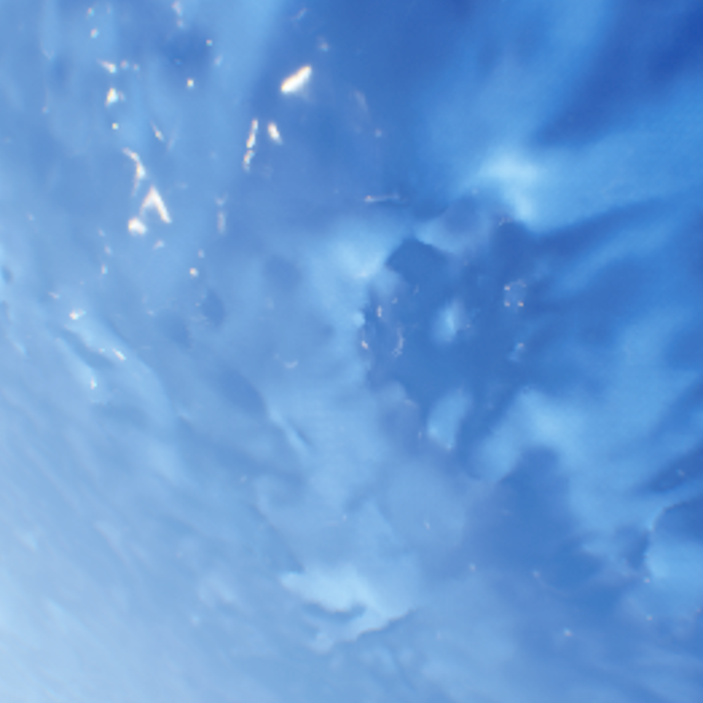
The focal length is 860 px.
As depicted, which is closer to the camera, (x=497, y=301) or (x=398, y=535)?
(x=497, y=301)

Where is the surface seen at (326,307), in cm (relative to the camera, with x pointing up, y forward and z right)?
(65, 1234, -33)

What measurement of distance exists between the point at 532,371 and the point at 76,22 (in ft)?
26.9

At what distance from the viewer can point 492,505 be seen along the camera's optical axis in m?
12.3

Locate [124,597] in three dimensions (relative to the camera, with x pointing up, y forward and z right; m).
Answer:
(-6.59, 23.84, -6.03)

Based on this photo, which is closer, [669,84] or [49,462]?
[669,84]

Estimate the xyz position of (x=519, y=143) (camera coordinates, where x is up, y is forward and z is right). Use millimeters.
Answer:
(2221, 8969, 1805)

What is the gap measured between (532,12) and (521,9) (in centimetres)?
12

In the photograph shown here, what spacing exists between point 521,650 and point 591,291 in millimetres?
7001

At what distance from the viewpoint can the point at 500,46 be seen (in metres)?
8.53

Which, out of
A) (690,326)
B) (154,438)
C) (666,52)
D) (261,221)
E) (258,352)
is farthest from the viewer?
(154,438)

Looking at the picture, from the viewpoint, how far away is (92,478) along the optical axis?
20.9 metres

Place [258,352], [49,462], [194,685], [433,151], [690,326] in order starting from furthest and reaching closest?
1. [194,685]
2. [49,462]
3. [258,352]
4. [433,151]
5. [690,326]

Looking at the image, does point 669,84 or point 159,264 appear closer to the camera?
point 669,84

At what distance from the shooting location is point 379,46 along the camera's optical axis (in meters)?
9.45

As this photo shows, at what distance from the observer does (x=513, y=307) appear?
1018 cm

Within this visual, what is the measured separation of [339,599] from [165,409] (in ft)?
16.3

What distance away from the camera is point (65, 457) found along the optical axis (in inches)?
837

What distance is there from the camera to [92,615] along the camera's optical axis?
26.4 meters

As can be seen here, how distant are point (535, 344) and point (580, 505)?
2.46 meters

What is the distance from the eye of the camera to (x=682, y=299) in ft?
28.6

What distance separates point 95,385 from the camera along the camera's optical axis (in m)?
18.2

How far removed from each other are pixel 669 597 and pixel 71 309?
12.1 m
